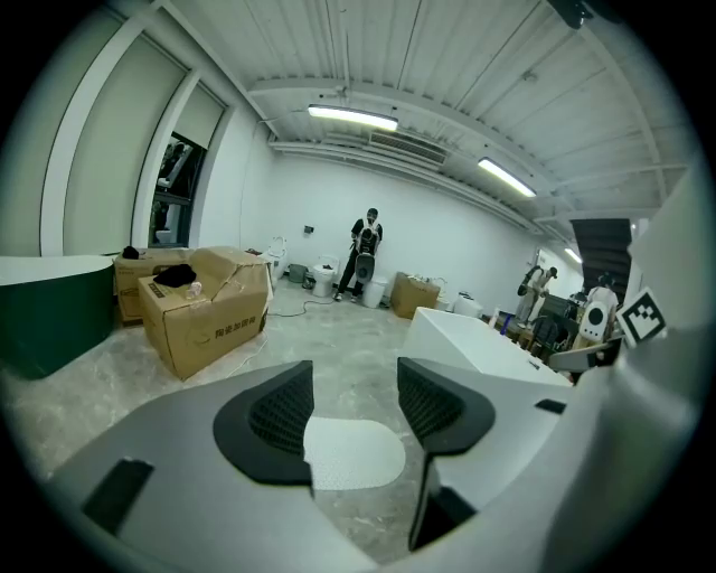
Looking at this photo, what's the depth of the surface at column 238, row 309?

It's 98.0 cm away.

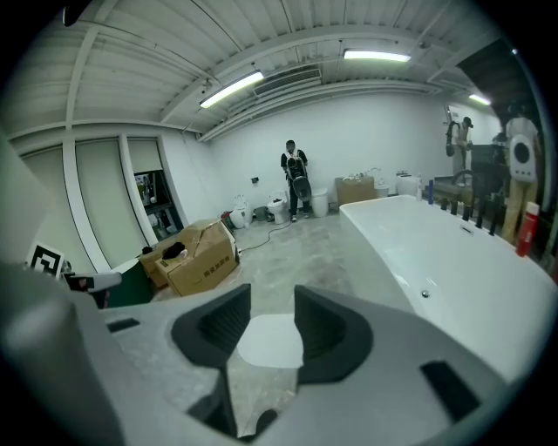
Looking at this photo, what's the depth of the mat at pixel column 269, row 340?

It's 67.7 cm away.

